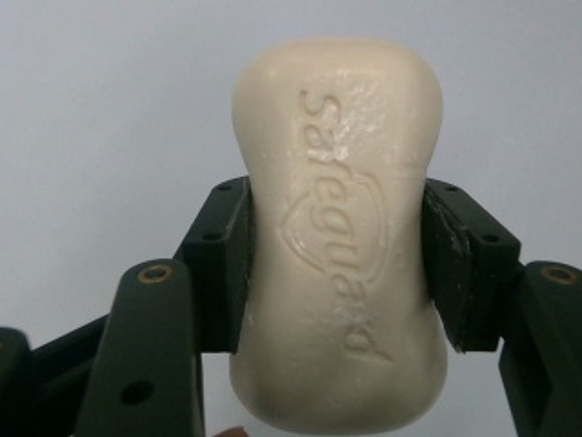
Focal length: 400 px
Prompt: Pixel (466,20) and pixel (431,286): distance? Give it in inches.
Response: From pixel (466,20) to pixel (431,286) it is 8.2 inches.

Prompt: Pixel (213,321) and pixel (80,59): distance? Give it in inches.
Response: From pixel (213,321) to pixel (80,59) it is 8.6 inches.

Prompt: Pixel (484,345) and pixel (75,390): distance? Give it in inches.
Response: From pixel (484,345) to pixel (75,390) it is 3.0 inches.

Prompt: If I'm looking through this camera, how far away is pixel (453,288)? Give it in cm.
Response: The distance from the camera to pixel (453,288) is 8.0 centimeters.

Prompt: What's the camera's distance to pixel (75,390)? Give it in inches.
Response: Pixel (75,390) lies at roughly 2.6 inches from the camera.

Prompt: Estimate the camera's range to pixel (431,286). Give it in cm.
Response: Along the camera's viewing axis, pixel (431,286) is 9.0 centimeters out.

